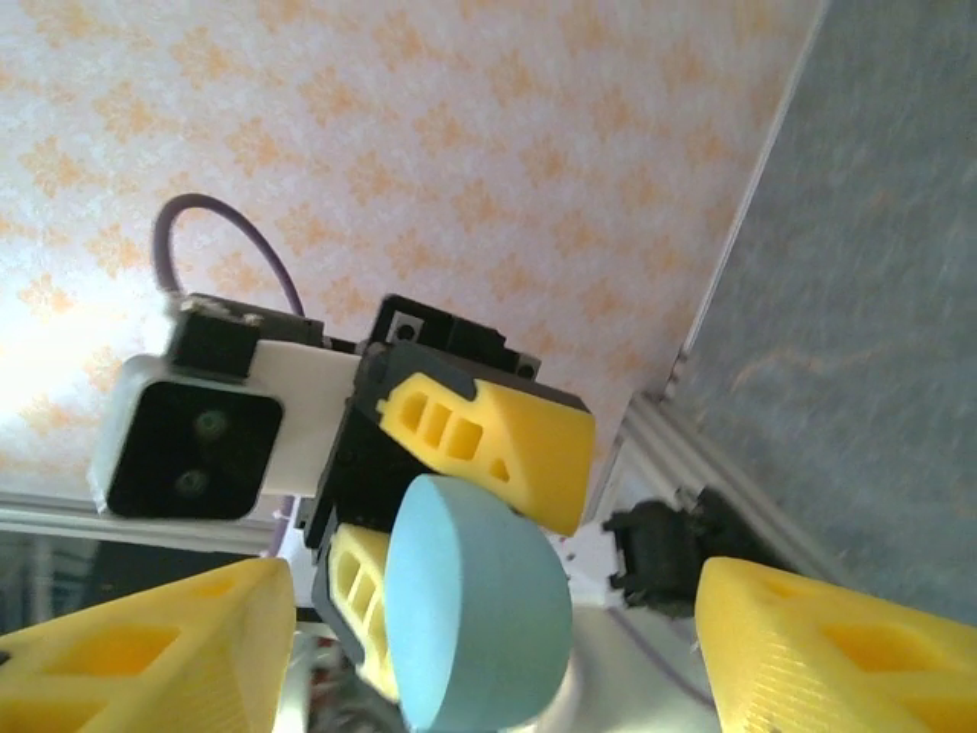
Relative to where the gripper currently aims, the pale-blue oval charging case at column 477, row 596 lies 0.3 cm left and 0.6 cm down.
Relative to the camera, the pale-blue oval charging case sits at a depth of 10.0 cm.
